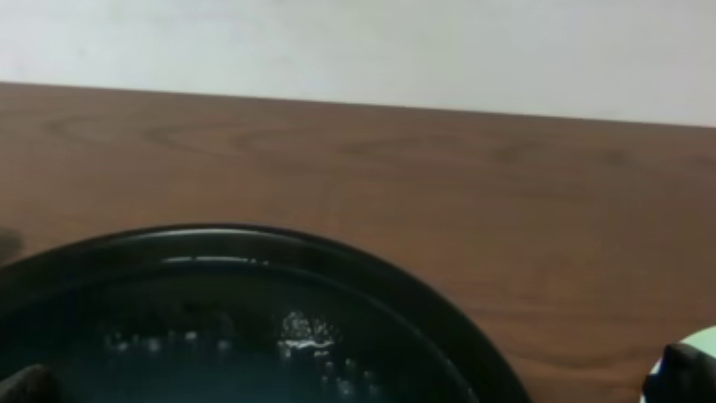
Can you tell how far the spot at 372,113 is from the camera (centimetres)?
60.1
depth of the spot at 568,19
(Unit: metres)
0.547
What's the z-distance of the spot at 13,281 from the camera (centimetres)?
36.0
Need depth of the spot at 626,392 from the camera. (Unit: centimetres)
30.5
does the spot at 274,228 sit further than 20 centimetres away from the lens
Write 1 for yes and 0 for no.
1
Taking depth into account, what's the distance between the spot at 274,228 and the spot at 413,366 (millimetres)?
134
